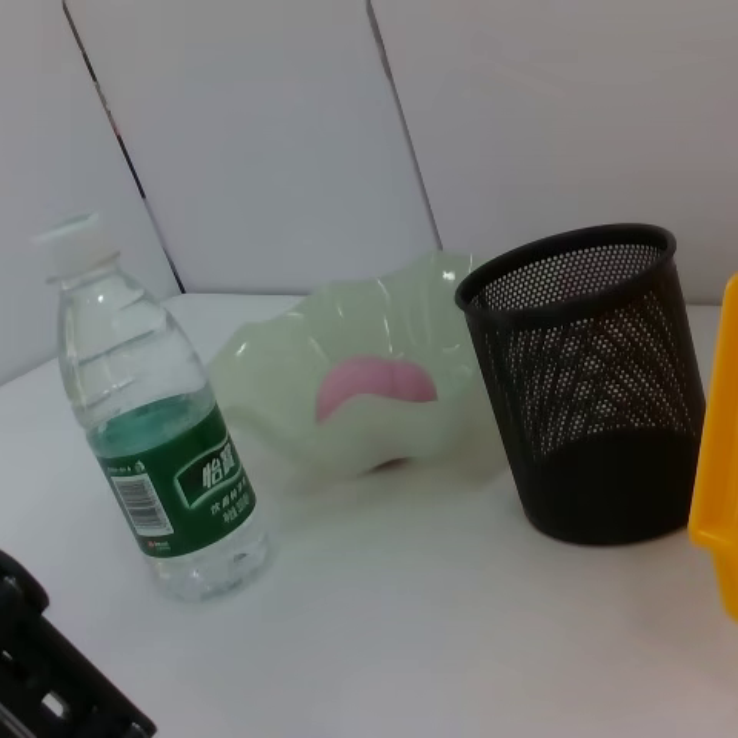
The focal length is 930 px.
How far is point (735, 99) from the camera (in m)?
0.468
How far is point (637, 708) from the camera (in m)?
0.289
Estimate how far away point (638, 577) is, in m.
0.343
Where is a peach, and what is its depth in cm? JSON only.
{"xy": [374, 386], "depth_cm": 46.8}
